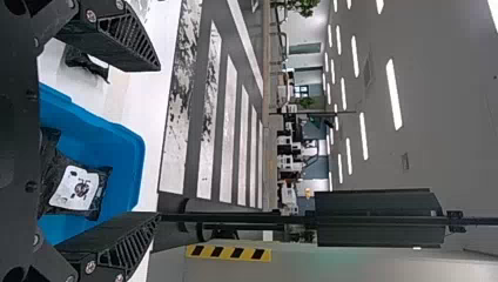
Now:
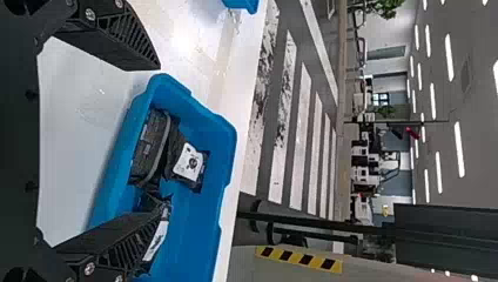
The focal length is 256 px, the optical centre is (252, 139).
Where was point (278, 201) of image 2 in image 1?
[208, 196]
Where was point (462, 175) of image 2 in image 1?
[366, 158]
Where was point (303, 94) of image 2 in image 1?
[229, 87]
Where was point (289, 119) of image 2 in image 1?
[216, 112]
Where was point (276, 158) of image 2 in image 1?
[203, 152]
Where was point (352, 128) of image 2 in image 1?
[277, 119]
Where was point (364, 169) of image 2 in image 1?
[289, 157]
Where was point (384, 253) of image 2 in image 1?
[307, 231]
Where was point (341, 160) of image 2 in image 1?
[267, 150]
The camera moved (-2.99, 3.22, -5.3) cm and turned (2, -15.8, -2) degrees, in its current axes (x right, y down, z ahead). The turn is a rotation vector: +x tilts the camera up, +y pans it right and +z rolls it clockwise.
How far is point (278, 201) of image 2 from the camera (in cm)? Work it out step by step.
Same point in image 1: (208, 196)
Lens distortion: small
Corrected for the turn = (208, 196) rotated by (-2, 15.8, 2) degrees = (277, 205)
Shift in y = 205 - 201 = 4 px, too small to triangulate
Estimated depth ≈ 304.2 cm
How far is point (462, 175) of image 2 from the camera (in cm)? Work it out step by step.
Same point in image 1: (366, 158)
Lens distortion: small
Corrected for the turn = (366, 158) rotated by (-2, 15.8, 2) degrees = (465, 178)
Shift in x = 465 - 462 = 3 px, too small to triangulate
Estimated depth ≈ 545.0 cm
